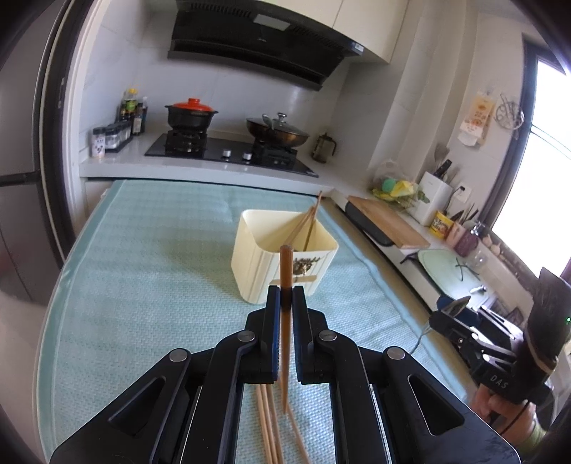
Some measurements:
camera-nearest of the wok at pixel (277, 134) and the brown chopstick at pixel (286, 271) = The brown chopstick
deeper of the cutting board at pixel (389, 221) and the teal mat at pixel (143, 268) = The cutting board
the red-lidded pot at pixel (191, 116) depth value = 749 mm
